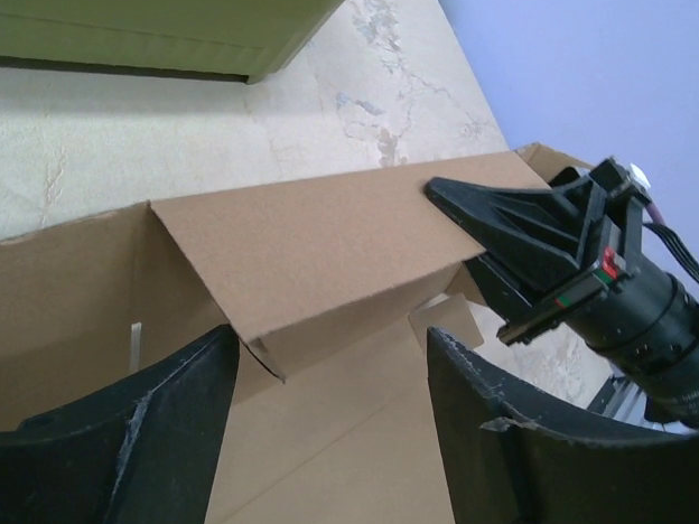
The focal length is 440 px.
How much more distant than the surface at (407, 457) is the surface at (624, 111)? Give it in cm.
24.5
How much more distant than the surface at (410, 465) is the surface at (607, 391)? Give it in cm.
25.5
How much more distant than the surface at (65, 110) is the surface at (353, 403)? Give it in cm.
5.8
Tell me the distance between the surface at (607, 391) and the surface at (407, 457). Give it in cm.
41.0
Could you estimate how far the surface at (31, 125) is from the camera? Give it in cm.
27.2
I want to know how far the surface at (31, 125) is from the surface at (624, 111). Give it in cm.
68.5
